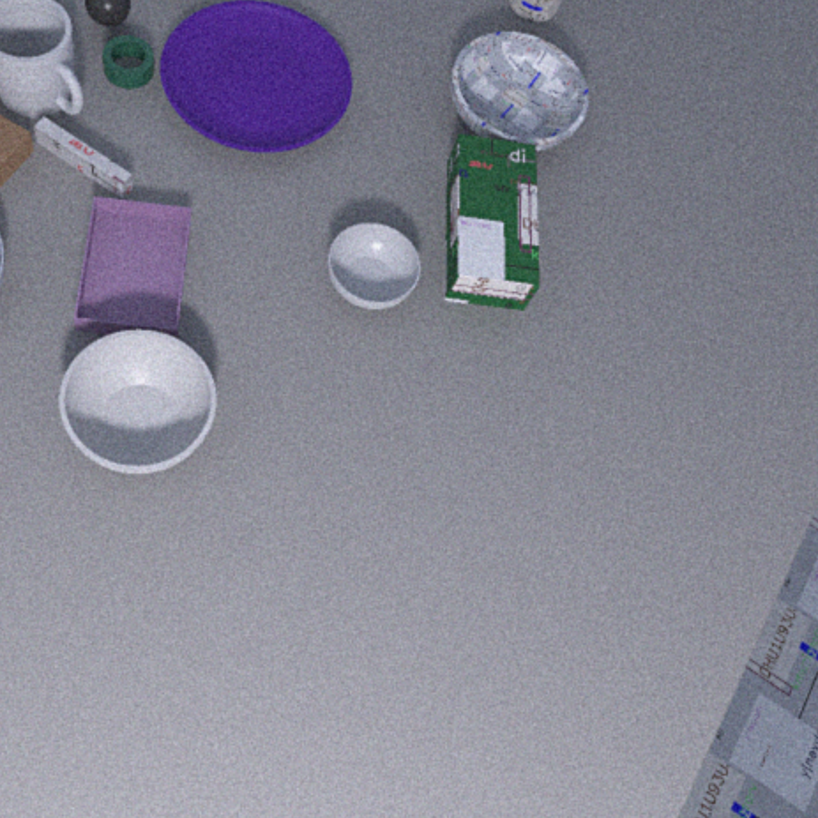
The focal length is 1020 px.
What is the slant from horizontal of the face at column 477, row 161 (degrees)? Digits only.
0
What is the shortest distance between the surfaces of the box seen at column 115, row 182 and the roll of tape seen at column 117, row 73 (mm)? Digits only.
83
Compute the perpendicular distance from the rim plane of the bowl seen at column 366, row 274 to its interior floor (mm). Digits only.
28
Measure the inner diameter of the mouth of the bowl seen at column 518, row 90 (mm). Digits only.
125
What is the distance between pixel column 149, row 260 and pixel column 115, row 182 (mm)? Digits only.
75
